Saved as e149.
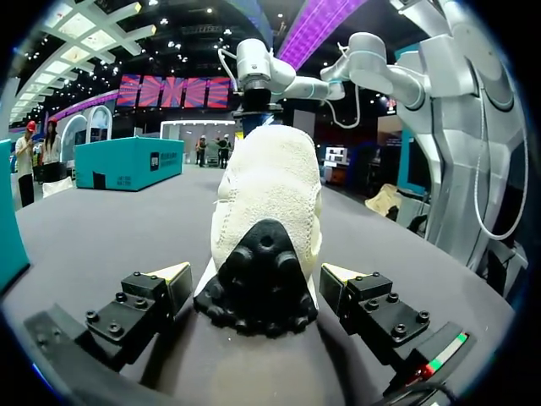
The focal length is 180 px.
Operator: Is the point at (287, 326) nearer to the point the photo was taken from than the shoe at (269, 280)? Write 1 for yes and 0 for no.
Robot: 0
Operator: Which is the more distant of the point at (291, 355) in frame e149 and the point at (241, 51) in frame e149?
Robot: I think the point at (241, 51) in frame e149.
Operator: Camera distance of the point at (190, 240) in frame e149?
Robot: It's 20.5 cm away.
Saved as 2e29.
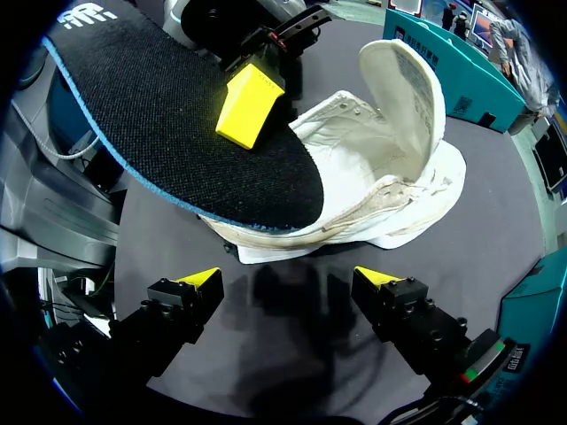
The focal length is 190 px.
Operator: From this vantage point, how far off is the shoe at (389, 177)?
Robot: 8.2 cm.
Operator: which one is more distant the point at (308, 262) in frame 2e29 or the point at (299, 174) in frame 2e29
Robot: Looks like the point at (308, 262) in frame 2e29.
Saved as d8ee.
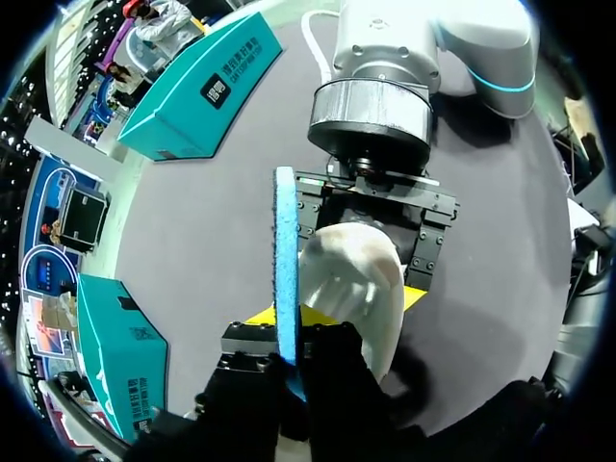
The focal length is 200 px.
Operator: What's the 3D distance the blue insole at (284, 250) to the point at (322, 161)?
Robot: Straight line: 20.0 cm.
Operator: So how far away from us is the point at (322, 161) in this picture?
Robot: Close to 24.5 cm.
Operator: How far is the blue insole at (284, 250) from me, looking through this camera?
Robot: Roughly 7.1 cm from the viewpoint.
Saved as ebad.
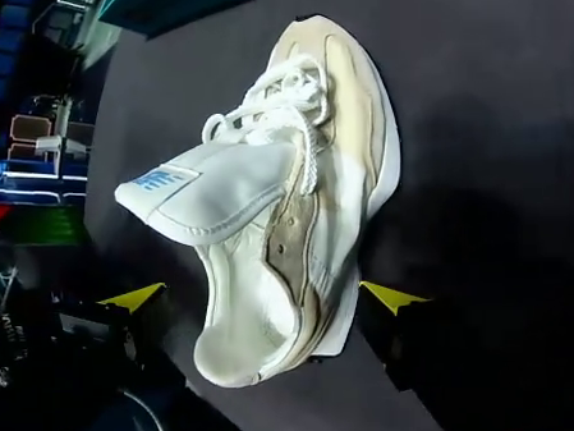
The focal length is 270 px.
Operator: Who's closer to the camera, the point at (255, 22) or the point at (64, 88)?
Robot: The point at (255, 22) sits closer.
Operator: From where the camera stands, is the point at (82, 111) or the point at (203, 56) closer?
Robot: Should be the point at (203, 56).
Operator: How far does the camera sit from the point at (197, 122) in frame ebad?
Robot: Estimated at 34.1 cm.
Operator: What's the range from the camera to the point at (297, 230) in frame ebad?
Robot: Roughly 13.4 cm.
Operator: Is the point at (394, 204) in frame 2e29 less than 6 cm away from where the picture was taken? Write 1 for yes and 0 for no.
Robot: 0
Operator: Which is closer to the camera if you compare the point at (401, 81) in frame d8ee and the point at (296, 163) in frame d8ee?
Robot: Should be the point at (401, 81) in frame d8ee.
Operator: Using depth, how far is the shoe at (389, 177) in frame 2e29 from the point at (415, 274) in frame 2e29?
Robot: Somewhere around 14.9 cm.
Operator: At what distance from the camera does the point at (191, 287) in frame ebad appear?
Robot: It's 36.0 cm away.
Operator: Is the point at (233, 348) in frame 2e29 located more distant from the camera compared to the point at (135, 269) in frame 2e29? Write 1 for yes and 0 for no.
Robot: 0
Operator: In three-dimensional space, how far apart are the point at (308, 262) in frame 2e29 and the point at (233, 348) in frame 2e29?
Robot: Straight line: 12.9 cm.
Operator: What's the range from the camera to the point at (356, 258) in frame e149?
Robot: Roughly 19.3 cm.
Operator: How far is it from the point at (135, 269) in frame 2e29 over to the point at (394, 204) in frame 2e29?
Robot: roughly 31.7 cm
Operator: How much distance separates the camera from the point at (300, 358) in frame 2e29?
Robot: Roughly 14.2 cm from the viewpoint.
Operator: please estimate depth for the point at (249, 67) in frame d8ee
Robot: The camera is 31.9 cm from the point at (249, 67) in frame d8ee.
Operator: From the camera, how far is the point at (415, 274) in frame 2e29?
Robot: That's 16.0 cm.
